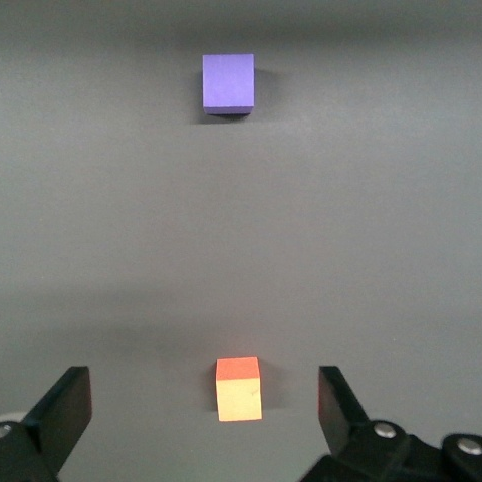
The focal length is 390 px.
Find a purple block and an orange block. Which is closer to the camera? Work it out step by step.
Purple block: pixel (227, 74), depth ≈ 46.6 cm
Orange block: pixel (236, 374), depth ≈ 54.2 cm
Compare the depths: 46.6 < 54.2
Closer: purple block
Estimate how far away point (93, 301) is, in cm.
57.4
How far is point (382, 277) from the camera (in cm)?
56.2
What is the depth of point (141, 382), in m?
0.594
